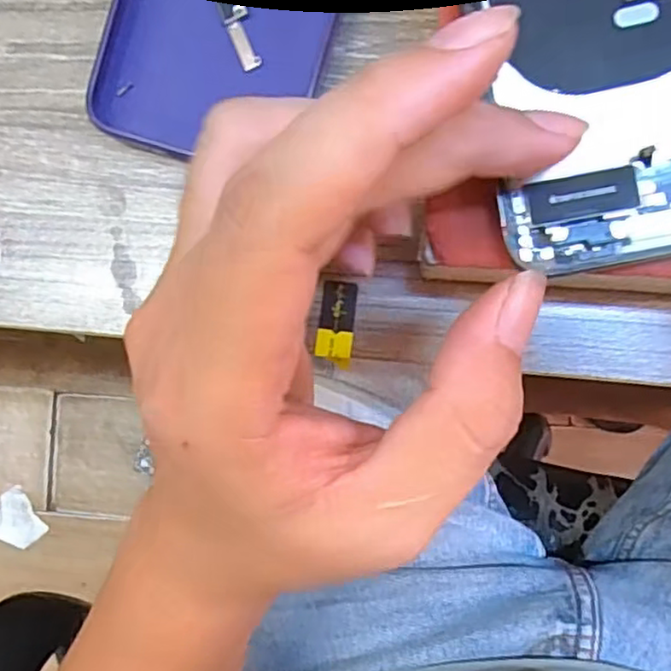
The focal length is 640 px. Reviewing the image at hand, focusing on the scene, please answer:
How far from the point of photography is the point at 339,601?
34.8 cm

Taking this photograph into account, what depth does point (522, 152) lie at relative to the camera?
5.45 inches

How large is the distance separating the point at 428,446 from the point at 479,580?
25.4 cm

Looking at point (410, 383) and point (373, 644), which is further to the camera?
point (410, 383)

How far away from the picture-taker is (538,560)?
0.397 meters

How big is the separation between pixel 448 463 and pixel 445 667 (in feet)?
0.818

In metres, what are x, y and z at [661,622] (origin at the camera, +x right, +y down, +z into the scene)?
(0.175, 0.154, 0.346)

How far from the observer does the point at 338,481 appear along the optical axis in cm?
14.9

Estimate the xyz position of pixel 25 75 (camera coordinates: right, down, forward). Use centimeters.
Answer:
(-10.8, -9.0, 22.4)

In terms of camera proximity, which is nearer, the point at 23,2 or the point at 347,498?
the point at 347,498

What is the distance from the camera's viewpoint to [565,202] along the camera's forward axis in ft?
0.522

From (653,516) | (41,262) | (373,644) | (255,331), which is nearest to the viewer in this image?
(255,331)

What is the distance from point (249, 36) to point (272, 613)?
0.288 meters

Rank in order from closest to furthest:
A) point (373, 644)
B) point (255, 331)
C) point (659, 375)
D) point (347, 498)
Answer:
point (255, 331) < point (347, 498) < point (659, 375) < point (373, 644)

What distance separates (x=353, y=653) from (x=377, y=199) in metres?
0.291

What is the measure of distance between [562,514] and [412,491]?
1.248 feet

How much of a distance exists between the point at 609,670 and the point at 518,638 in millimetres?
50

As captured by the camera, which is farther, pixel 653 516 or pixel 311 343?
pixel 653 516

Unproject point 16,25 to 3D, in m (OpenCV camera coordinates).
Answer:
(-0.111, -0.108, 0.225)

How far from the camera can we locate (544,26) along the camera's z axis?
16.3 cm

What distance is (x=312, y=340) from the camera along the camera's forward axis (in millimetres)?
210

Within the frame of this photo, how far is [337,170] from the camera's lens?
10.7 centimetres

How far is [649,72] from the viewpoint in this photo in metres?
0.162
